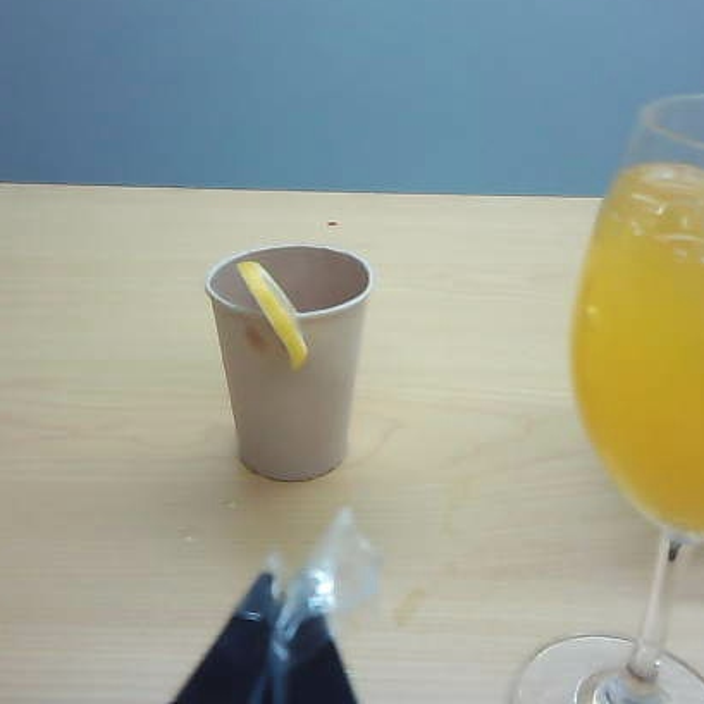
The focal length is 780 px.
<question>Side offset from my fingertips to the lemon slice? Use a full sentence.</question>
<answer>Relative to the jaws, the side-to-side position of the lemon slice is 0.9 in left.</answer>
<question>How far must I push the gripper forward so the fingertips line up with the lemon slice? Use a full sentence.</question>
<answer>The approach-axis offset between the TCP and the lemon slice is 7.3 in.</answer>
